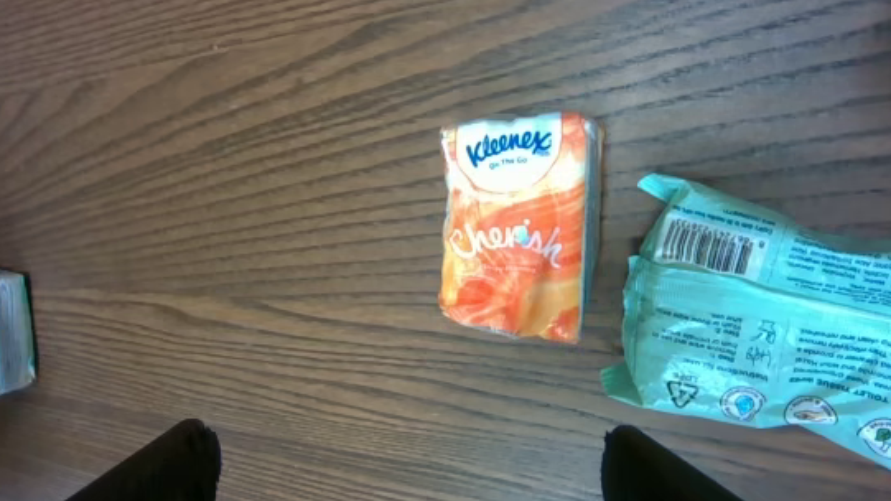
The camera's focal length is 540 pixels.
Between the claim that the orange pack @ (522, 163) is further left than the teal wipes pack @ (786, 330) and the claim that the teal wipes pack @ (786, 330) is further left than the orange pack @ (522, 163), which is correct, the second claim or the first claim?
The first claim

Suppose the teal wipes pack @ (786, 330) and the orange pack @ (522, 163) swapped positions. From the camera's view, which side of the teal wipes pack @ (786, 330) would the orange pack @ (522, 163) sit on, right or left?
Right

